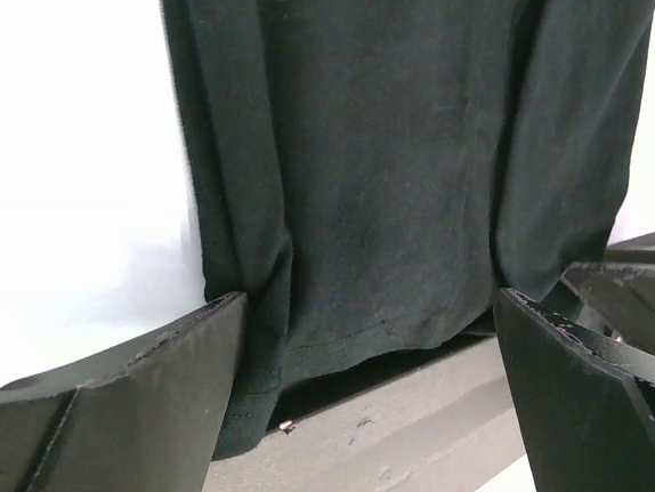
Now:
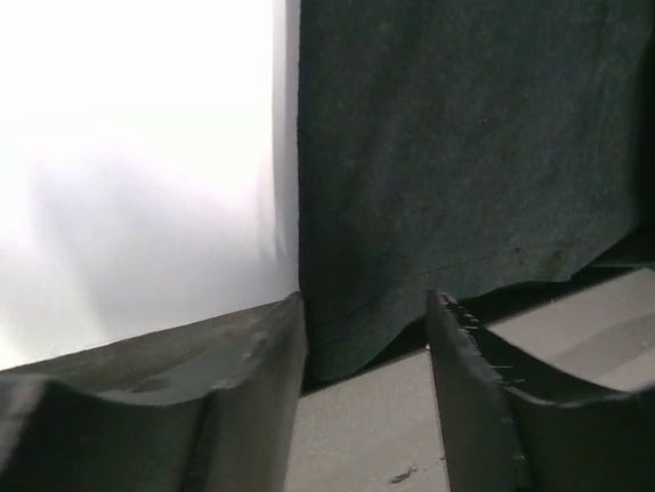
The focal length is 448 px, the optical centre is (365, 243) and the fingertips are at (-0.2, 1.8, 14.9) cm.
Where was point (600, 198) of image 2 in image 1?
[465, 268]
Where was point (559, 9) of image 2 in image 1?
[418, 99]
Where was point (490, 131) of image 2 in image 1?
[347, 215]
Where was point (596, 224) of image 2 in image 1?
[461, 292]
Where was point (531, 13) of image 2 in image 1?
[388, 101]
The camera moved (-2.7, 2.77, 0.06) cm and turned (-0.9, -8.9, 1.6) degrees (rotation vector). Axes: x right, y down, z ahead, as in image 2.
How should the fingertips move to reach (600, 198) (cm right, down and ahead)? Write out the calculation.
Match in image 1: (465, 268)
Lens distortion: small
Corrected for the turn = (465, 268) rotated by (0.9, 8.9, -1.6) degrees = (542, 258)
Shift in y = 258 - 198 = 60 px
Pixels from centre = 258 - 243 = 15 px
Depth = (focal length * move down - pixels from centre * move ahead) / shift = (448 * 2.77 - 15 * 0.06) / 60 = (1240.96 - 0.9) / 60 = 1240.06 / 60 = 20.7 cm
Right of the camera = (x - centre x) * depth / focal length = (600 - 365) * 20.7 / 448 = 10.9 cm
Down from the camera = (y - centre y) * depth / focal length = (198 - 243) * 20.7 / 448 = -2.1 cm
Offset = (right, down, depth) - fingertips = (10.9, -2.1, 20.7) - (-0.2, 1.8, 14.9) = (11.1, -3.9, 5.8) cm
Would the fingertips close on that exact spot? no
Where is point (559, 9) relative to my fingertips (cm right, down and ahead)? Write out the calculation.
Match in image 1: (418, 99)
Lens distortion: small
Corrected for the turn = (418, 99) rotated by (0.9, 8.9, -1.6) degrees = (487, 84)
Shift in y = 84 - 9 = 75 px
Pixels from centre = 84 - 243 = -159 px
Depth = (focal length * move down - pixels from centre * move ahead) / shift = (448 * 2.77 - (-159) * 0.06) / 75 = (1240.96 - (-9.54)) / 75 = 1250.5 / 75 = 16.7 cm
Right of the camera = (x - centre x) * depth / focal length = (559 - 365) * 16.7 / 448 = 7.2 cm
Down from the camera = (y - centre y) * depth / focal length = (9 - 243) * 16.7 / 448 = -8.7 cm
Offset = (right, down, depth) - fingertips = (7.2, -8.7, 16.7) - (-0.2, 1.8, 14.9) = (7.4, -10.5, 1.8) cm
Would the fingertips close on that exact spot? no
